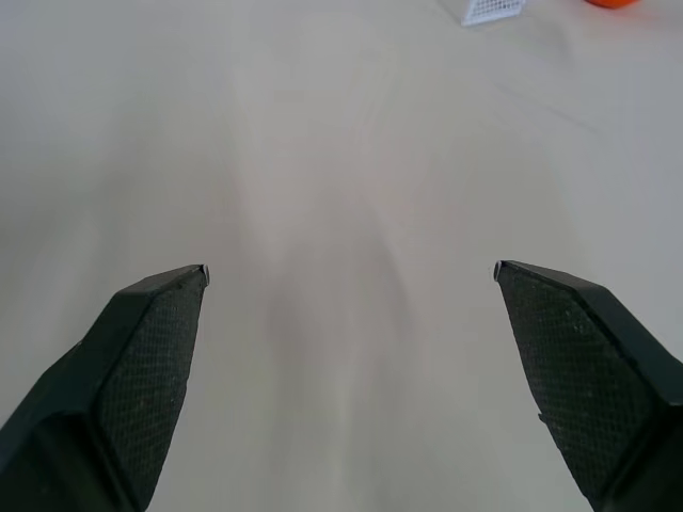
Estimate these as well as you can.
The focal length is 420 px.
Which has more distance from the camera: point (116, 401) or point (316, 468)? point (316, 468)
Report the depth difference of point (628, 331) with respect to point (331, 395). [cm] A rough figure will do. -8
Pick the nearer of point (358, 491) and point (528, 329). point (528, 329)
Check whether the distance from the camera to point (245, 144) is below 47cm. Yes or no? Yes
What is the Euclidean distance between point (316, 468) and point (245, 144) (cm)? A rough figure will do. 14
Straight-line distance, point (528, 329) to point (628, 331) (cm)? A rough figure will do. 2
